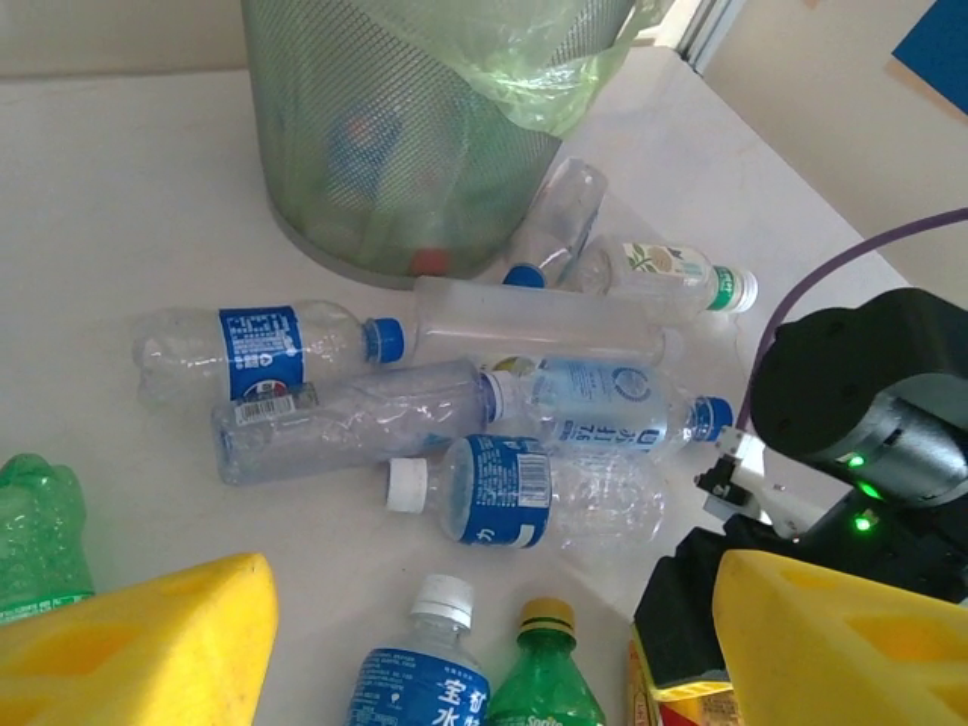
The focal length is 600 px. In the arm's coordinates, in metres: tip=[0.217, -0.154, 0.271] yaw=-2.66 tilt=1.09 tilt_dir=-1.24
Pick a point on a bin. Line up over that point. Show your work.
Bin: pixel (409, 138)
Spot straight below the gripper: (365, 712)
Offset right in the image ≈ -0.015 m, ignoring height (the point only appears right of the landing spot because of the viewpoint)
Offset up in the image ≈ 0.271 m
Image right, in the arm's axes = (cos(yaw), sin(yaw)) = (cos(-2.66), sin(-2.66)) = (-0.886, -0.463)
Image up, in the arm's axes = (-sin(yaw), cos(yaw)) = (0.463, -0.886)
Move = offset right × image right + offset up × image up = -0.015 × (-0.886, -0.463) + 0.271 × (0.463, -0.886) = (0.139, -0.233) m
Target = tip + move = (0.217, -0.154) + (0.139, -0.233) = (0.356, -0.387) m
Distance to move = √(0.139² + (-0.233)²) = 0.271 m
Already lined up (within 0.02 m)? 0.271 ≥ 0.02, so no
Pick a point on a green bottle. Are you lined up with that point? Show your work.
Green bottle: pixel (34, 528)
Spot straight below the gripper: (365, 712)
Offset right in the image ≈ -0.154 m
Offset up in the image ≈ 0.067 m
Image right, in the arm's axes = (cos(yaw), sin(yaw)) = (cos(-2.66), sin(-2.66)) = (-0.886, -0.463)
Image up, in the arm's axes = (-sin(yaw), cos(yaw)) = (0.463, -0.886)
Move = offset right × image right + offset up × image up = -0.154 × (-0.886, -0.463) + 0.067 × (0.463, -0.886) = (0.167, 0.012) m
Target = tip + move = (0.217, -0.154) + (0.167, 0.012) = (0.384, -0.142) m
Distance to move = √(0.167² + 0.012²) = 0.167 m
Lined up (within 0.02 m)? 0.167 ≥ 0.02, so no
